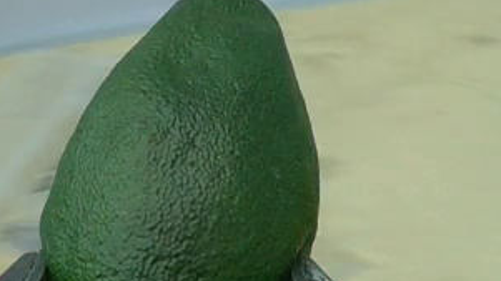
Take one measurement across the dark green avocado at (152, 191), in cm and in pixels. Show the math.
Real span ≈ 5.0 cm
Edges: (58, 164), (314, 238)
Span in pixels = √((314 - 58)² + (238 - 164)²) = 266 px
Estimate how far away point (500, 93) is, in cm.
51.8
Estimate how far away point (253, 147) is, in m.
0.129
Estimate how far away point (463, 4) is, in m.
0.588
